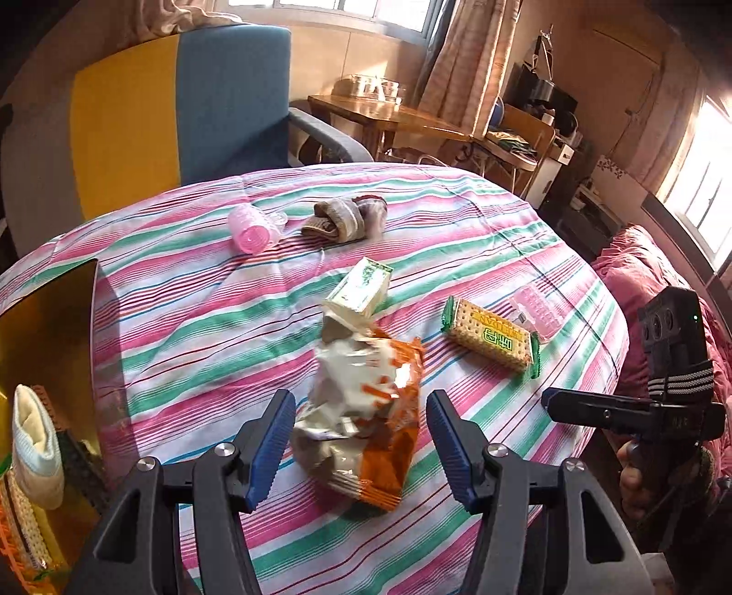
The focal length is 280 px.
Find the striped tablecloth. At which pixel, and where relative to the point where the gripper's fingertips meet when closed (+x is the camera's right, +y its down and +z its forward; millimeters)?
(206,321), offset (-127, -34, 79)

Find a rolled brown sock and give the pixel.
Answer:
(348, 218)

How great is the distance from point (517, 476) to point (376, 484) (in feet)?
0.30

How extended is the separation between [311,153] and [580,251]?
2.13m

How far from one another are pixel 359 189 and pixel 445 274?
0.658 ft

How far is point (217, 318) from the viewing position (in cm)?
21.3

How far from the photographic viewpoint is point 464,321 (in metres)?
0.24

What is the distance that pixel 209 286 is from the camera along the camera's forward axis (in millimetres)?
233

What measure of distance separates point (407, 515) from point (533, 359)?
18.0 cm

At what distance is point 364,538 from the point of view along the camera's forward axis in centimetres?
13.3

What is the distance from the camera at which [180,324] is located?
0.20m

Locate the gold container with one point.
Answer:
(46, 330)

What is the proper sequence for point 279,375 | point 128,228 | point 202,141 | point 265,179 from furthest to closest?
point 202,141 → point 265,179 → point 128,228 → point 279,375

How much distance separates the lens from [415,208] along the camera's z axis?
1.276ft

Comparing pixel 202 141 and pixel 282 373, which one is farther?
pixel 202 141

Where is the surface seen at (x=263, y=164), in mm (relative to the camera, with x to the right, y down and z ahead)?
(-325, -524, 803)

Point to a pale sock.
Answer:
[34, 449]

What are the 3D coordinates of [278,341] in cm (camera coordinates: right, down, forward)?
(-6.4, 1.6, 21.4)

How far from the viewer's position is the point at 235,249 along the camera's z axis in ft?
0.89

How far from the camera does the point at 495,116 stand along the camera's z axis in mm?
1335

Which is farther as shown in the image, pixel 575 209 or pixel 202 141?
pixel 575 209
